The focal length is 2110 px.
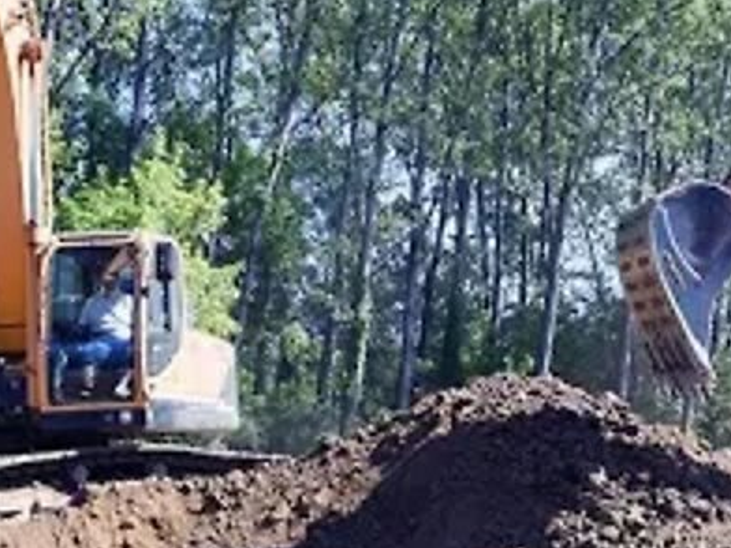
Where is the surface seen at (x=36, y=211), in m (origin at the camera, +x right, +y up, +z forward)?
(-1.97, 0.38, 13.06)

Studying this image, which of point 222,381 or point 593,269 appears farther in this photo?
point 593,269

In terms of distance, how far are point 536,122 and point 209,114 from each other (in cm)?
666

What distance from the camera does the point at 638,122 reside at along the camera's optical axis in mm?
39612

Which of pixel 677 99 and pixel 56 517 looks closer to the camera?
pixel 56 517

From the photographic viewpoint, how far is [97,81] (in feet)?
126

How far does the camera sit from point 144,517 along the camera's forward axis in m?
12.2

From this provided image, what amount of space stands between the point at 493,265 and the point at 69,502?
3060cm

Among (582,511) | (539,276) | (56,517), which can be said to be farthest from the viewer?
(539,276)

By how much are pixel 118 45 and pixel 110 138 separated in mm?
3318

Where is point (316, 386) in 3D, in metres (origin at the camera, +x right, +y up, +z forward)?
(-0.86, -2.02, 38.50)

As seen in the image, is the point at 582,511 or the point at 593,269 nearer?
the point at 582,511

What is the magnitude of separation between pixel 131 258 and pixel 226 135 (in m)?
24.8

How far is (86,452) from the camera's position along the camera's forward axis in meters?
13.6

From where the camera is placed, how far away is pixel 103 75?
3913 cm

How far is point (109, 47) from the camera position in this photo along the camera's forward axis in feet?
108

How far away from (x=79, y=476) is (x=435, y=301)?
2982cm

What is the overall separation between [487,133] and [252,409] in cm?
667

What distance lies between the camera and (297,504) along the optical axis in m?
11.9

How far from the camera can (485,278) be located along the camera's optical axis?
146ft

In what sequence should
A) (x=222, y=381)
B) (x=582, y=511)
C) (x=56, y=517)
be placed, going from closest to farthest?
(x=582, y=511) → (x=56, y=517) → (x=222, y=381)

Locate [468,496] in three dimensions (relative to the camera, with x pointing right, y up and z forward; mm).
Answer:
(524, -1120, 10689)

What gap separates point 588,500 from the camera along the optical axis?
10.2m
